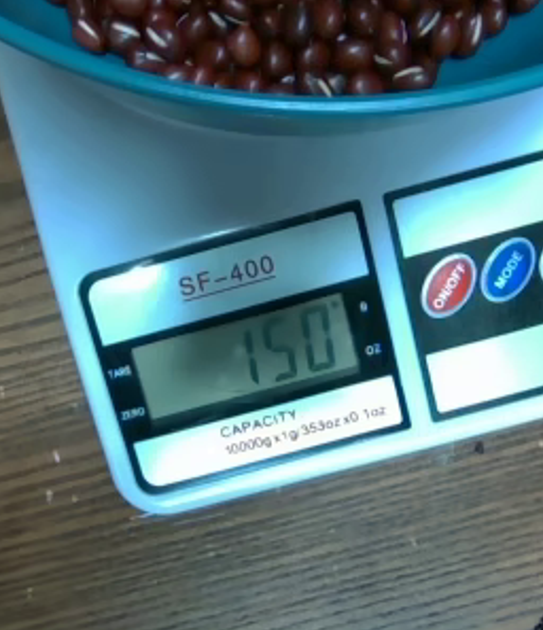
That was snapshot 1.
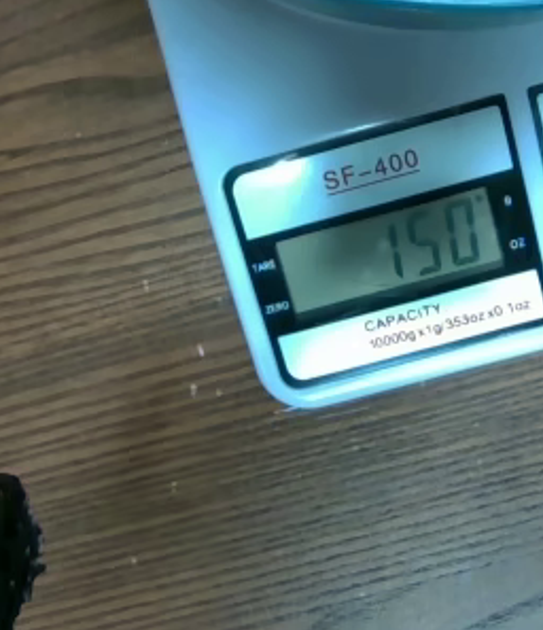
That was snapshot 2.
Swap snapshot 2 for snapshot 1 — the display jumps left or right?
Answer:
Left
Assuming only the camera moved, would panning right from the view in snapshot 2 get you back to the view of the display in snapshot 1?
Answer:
Yes
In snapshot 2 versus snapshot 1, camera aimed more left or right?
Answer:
Left
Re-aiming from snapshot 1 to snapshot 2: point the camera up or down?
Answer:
Down
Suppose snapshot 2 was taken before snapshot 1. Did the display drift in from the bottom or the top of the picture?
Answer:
The top
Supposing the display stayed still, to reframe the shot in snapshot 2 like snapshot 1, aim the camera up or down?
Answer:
Up
